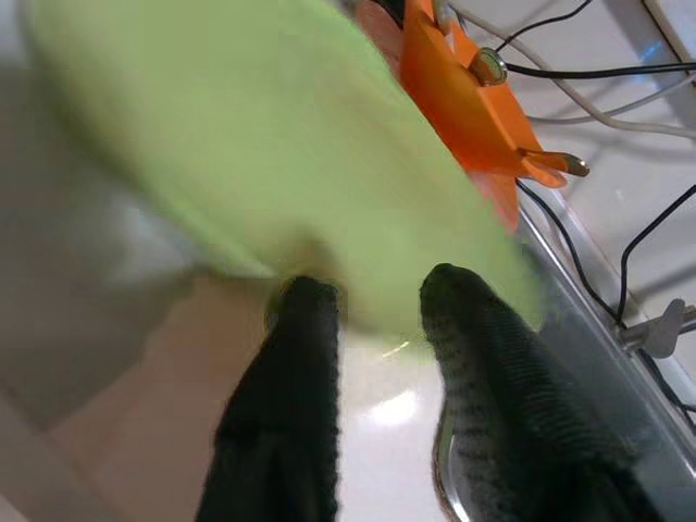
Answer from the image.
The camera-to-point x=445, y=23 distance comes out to 0.279 m.
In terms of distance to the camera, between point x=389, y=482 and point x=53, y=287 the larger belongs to point x=389, y=482.
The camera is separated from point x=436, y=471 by 0.165 m.
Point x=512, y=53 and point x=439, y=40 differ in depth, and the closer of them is point x=439, y=40.
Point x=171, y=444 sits 0.106 m from the camera.
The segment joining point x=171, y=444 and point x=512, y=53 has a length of 0.533 m.
